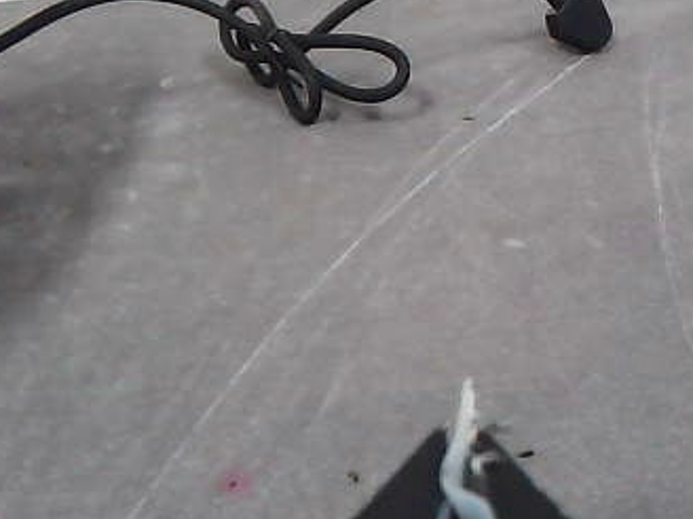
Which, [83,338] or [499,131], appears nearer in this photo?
[83,338]

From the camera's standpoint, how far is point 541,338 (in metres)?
0.32

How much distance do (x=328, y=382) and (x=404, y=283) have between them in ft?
0.20

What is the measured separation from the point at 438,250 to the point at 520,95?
149 mm

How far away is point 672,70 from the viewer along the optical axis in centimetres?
49.3

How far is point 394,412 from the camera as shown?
305 millimetres

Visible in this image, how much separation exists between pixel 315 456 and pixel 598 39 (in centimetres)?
32.9

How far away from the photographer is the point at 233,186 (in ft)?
1.47

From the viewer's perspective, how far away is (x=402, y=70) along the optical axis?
47.1cm

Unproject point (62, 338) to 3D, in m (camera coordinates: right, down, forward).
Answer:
(-0.103, 0.029, 0.364)

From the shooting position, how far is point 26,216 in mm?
448

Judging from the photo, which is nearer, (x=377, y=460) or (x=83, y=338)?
(x=377, y=460)

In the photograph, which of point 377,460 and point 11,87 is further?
point 11,87

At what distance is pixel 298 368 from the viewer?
33.0 cm

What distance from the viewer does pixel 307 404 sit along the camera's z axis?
31.5 cm

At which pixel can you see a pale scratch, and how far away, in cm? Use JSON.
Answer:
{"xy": [341, 262], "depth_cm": 38.1}

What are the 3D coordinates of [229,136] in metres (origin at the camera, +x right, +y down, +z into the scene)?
(-0.059, -0.063, 0.495)

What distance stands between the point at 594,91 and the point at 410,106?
9.6 centimetres
